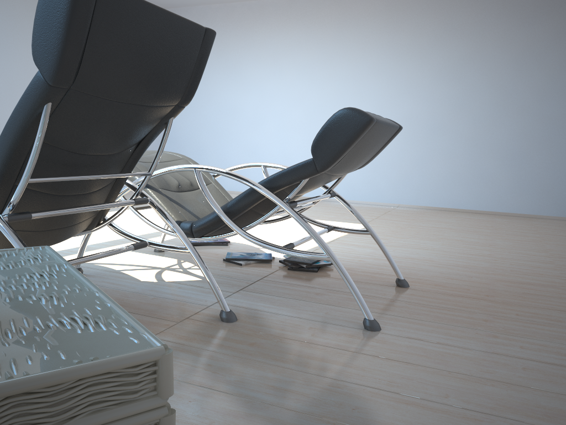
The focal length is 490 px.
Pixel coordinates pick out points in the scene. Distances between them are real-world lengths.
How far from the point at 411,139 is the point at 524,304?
4.41 metres

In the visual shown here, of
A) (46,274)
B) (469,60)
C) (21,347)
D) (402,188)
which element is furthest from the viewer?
(402,188)

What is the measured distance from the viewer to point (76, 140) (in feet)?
5.72

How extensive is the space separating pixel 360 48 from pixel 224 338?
5764mm

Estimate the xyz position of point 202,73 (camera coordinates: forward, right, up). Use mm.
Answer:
(2062, -341, 583)

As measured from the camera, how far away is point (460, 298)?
2636 millimetres

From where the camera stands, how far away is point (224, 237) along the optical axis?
2456 mm

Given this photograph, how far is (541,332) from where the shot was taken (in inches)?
85.4

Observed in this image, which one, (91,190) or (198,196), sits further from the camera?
(198,196)

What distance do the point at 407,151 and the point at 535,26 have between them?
2.12 m

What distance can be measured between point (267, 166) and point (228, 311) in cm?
118

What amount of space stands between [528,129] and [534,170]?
52cm

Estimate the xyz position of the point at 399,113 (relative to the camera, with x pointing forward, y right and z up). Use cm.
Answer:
(672, 160, 136)

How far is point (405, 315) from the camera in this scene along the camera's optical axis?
7.66ft

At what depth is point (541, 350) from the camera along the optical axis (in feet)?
6.46

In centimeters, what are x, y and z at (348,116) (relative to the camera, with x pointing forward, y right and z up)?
(209, 28, 41)

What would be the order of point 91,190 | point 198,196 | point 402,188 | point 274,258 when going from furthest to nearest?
1. point 402,188
2. point 274,258
3. point 198,196
4. point 91,190

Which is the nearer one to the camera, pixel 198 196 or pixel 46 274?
pixel 46 274

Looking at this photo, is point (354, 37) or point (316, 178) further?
point (354, 37)

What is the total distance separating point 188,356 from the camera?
1.79 meters

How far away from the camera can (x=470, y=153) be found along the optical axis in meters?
6.41

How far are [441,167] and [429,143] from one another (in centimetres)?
37

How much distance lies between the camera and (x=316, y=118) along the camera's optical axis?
7.20 m
